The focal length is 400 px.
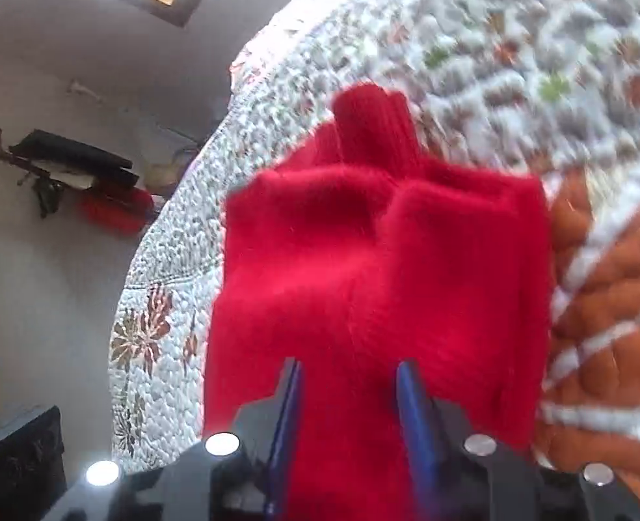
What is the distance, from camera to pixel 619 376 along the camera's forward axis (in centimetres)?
10.4

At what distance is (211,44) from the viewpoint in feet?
6.677

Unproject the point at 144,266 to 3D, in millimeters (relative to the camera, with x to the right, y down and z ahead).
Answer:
(-386, 10, 830)

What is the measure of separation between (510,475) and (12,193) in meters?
2.791

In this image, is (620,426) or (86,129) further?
(86,129)

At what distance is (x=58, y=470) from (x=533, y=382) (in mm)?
278

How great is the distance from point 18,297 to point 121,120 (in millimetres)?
1356

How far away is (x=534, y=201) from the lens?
131 mm

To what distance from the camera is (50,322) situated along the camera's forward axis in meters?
2.059

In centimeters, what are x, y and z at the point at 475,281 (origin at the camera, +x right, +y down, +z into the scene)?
(5.4, 0.7, 13.2)

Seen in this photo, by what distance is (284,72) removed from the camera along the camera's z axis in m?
0.308

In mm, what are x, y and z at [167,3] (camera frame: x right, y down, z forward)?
(-843, -1373, 1732)

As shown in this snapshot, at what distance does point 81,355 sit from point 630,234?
2673 mm

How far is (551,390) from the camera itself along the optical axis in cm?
12.4

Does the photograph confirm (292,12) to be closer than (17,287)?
Yes

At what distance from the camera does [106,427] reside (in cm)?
216.8

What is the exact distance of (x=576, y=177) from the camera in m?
0.126

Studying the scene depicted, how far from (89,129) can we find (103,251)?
2.729ft

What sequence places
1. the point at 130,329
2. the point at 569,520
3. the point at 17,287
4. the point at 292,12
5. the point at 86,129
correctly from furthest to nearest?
1. the point at 86,129
2. the point at 17,287
3. the point at 292,12
4. the point at 130,329
5. the point at 569,520

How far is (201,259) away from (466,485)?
1.427 feet

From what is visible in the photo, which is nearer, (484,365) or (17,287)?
(484,365)

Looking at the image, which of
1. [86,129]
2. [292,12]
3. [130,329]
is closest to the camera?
[130,329]

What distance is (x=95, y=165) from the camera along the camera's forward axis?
1925 mm
